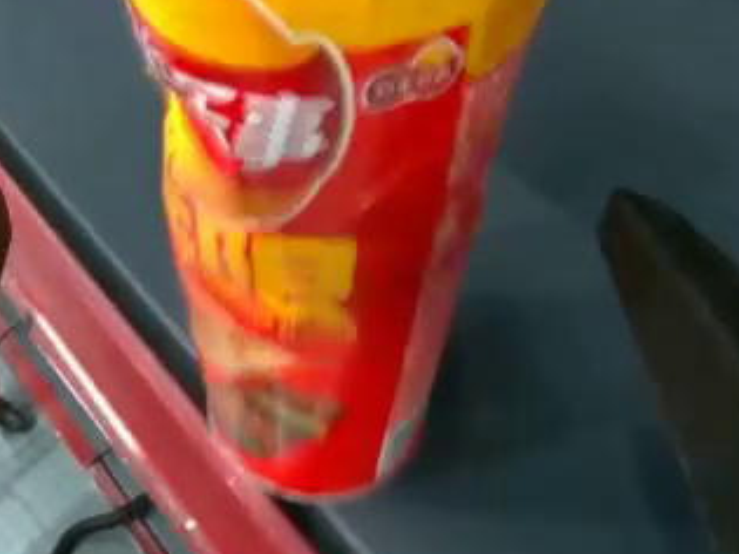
- Tell me the distance from the viewpoint to pixel (397, 487). Answer in millimeters.
= 234
- What's the distance to pixel (383, 296) from the camera position? Answer in millimeters.
= 144
- Which is farther from the spot the photo was taken from, pixel (310, 400) or pixel (24, 137)?
= pixel (24, 137)
- What's the depth of pixel (336, 346) in this frame? Answer in millimeters.
= 153
- Estimate the true distance between pixel (24, 137) and pixel (397, 487). Answer in millimeters.
= 197
- What's the straight distance from pixel (5, 50) over to pixel (512, 247)? Answer in millimeters.
= 232
- Any idea how far pixel (336, 346) is from pixel (383, 296)? Answer in millimeters.
= 16
